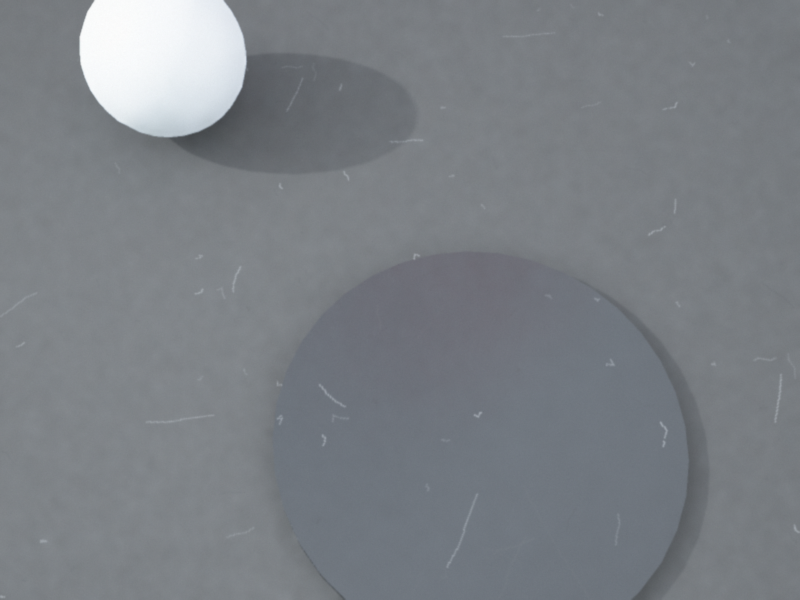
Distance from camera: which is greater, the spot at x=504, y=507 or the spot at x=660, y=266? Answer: The spot at x=660, y=266.
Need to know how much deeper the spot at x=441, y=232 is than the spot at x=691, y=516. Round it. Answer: 3 centimeters.
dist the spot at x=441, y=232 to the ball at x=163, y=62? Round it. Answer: 8 centimeters.
